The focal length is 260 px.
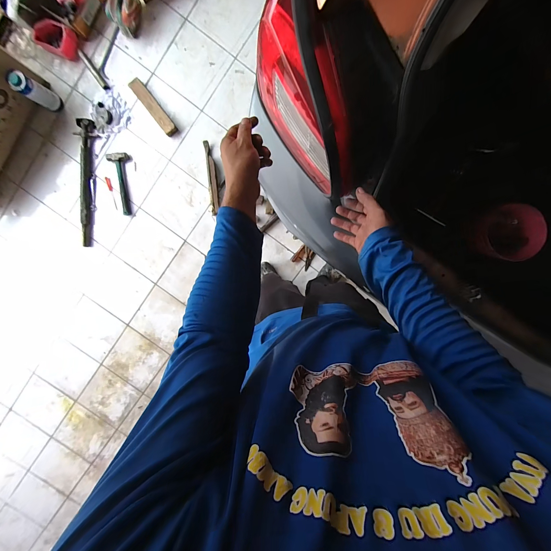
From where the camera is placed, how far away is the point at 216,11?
4.671ft

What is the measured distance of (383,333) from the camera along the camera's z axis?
41.7cm

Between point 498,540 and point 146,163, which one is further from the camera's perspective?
point 146,163

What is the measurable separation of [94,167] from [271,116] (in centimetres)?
141.7

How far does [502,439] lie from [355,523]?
0.495ft

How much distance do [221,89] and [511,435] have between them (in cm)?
174.2

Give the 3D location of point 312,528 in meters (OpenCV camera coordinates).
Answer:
(0.025, 0.171, 0.173)

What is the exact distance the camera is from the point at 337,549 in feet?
0.54

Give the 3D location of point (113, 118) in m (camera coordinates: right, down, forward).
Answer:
(-0.924, -0.899, 1.464)

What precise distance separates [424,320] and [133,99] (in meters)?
1.83

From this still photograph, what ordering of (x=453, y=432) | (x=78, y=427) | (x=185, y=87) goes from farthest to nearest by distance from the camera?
(x=78, y=427), (x=185, y=87), (x=453, y=432)

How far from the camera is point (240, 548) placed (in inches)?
6.30

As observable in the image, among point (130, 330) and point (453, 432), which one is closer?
point (453, 432)

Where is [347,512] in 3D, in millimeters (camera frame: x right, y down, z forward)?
(53, 173, 187)

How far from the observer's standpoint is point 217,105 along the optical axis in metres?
1.43

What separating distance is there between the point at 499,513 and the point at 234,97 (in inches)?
68.20

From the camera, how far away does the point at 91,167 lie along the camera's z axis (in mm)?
1472

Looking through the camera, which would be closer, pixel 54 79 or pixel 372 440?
pixel 372 440

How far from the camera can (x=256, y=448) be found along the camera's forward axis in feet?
0.73

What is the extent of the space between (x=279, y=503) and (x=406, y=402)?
0.515 feet

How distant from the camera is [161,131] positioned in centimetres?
144.2

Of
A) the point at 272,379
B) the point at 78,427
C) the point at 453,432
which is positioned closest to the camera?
the point at 453,432

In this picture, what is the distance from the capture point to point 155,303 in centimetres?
155.3
